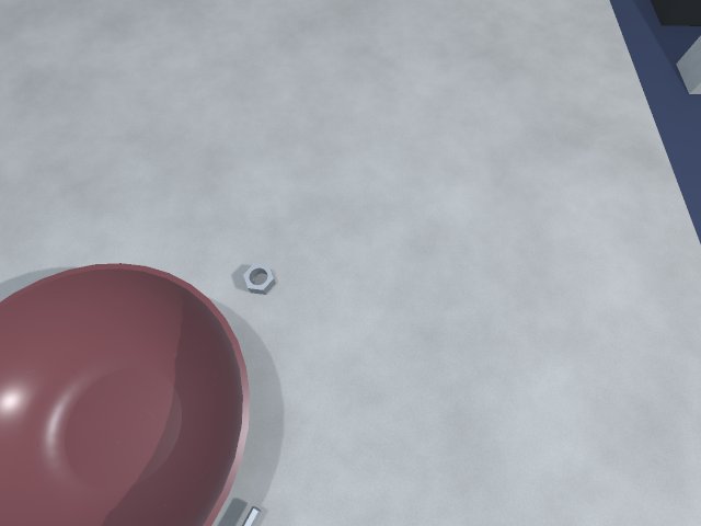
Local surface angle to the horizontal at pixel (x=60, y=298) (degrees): 64
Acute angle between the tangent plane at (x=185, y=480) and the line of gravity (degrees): 55
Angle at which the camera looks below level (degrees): 66
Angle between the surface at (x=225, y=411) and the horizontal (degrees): 47
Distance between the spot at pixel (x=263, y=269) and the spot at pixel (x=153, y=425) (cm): 10
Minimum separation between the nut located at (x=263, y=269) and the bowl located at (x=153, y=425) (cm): 3
